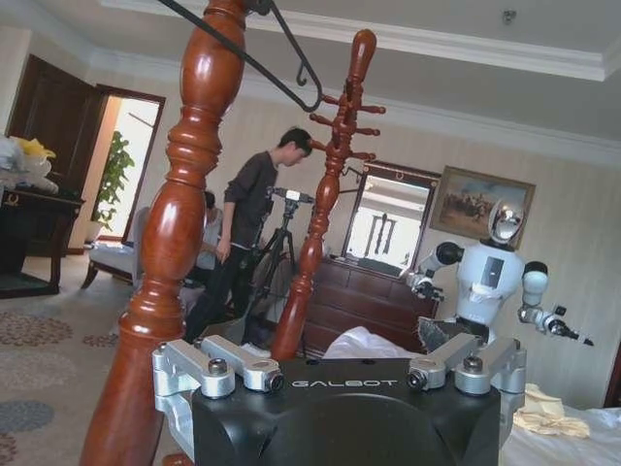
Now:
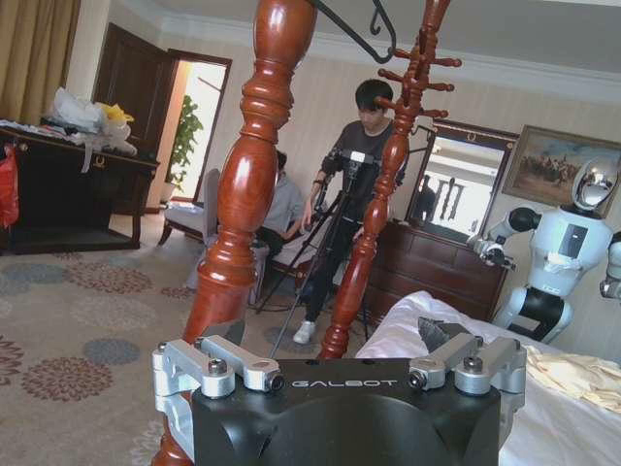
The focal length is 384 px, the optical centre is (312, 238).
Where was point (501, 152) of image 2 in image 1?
[426, 190]
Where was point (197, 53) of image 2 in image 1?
[128, 90]
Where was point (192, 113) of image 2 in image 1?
[123, 149]
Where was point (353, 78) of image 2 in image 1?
[287, 119]
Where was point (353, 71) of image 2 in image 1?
[286, 112]
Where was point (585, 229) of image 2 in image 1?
[502, 261]
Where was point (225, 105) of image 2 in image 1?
[157, 143]
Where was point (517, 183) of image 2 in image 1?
[442, 219]
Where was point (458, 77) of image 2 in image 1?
[383, 122]
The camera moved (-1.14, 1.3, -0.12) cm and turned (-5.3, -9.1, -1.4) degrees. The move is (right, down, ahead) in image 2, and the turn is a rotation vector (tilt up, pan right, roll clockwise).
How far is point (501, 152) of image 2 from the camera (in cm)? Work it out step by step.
Same point in image 1: (426, 190)
Lens distortion: small
With the camera's turn undone = (426, 190) rotated by (5.3, 9.1, 1.4) degrees = (501, 153)
Shift in y = 153 - 152 = 1 px, too small to triangulate
Depth by eye ≈ 331.8 cm
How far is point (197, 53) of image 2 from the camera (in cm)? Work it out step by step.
Same point in image 1: (128, 90)
Lens distortion: small
With the camera's turn undone = (128, 90) rotated by (5.3, 9.1, 1.4) degrees = (197, 54)
Shift in y = 54 - 53 = 1 px, too small to triangulate
Depth by eye ≈ 446.8 cm
